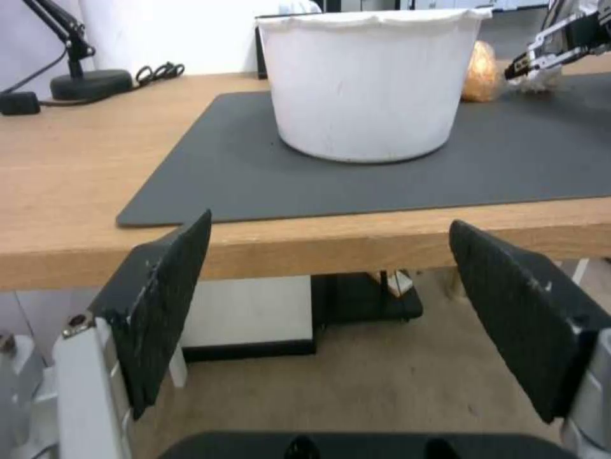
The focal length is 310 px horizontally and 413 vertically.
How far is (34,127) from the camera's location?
473 mm

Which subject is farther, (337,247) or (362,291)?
(362,291)

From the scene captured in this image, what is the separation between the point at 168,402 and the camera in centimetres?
105.2

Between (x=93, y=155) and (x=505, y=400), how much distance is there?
48.11 inches

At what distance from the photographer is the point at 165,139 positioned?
1.322 ft

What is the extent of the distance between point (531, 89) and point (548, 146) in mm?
229

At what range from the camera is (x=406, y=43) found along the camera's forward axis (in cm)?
24.9

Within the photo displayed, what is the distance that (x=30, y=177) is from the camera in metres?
0.332

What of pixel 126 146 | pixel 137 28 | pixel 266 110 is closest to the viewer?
pixel 126 146

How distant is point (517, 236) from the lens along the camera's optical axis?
23.6 centimetres

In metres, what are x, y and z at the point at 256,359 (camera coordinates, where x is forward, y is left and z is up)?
(1.162, 0.183, -0.364)

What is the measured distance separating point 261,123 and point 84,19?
2.115 feet

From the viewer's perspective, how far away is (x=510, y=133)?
14.45 inches

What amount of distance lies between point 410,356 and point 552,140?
3.000ft

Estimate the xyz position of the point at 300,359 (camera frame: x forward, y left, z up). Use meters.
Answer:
(1.151, 0.015, -0.362)

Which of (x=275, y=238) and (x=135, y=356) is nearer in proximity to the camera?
(x=135, y=356)

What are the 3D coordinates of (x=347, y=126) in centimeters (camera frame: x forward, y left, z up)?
(28.4, -3.9, 7.1)

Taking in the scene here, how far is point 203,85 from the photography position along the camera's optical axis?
0.683m

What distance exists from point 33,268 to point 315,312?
1042 millimetres

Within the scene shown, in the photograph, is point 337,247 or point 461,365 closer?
point 337,247

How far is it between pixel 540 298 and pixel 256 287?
1.018 meters

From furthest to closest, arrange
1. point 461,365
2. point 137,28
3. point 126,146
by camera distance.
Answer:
point 461,365 > point 137,28 > point 126,146

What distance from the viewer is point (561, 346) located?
7.6 cm
